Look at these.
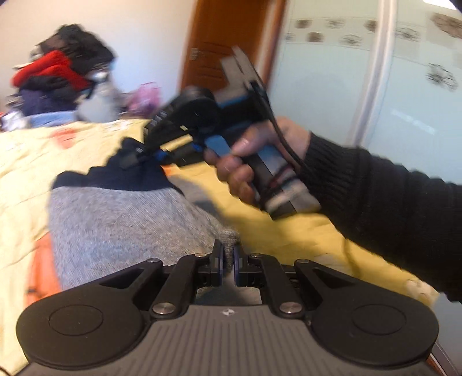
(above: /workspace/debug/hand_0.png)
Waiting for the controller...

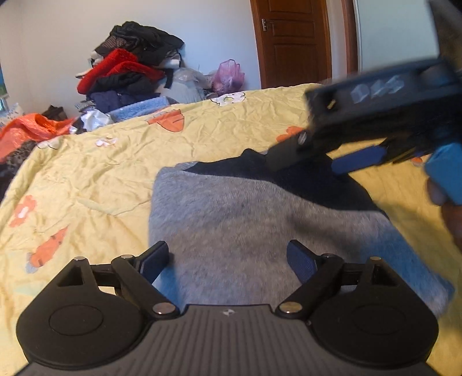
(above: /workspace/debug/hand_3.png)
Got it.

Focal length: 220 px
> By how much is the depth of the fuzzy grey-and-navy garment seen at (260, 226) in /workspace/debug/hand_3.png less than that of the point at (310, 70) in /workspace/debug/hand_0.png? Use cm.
87.3
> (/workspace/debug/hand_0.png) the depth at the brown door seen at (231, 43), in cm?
210.3
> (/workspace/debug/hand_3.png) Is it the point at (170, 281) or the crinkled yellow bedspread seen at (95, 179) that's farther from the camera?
crinkled yellow bedspread seen at (95, 179)
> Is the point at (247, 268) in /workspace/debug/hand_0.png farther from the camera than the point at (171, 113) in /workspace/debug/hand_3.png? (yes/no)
no
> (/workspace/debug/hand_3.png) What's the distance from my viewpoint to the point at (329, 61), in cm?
204.1
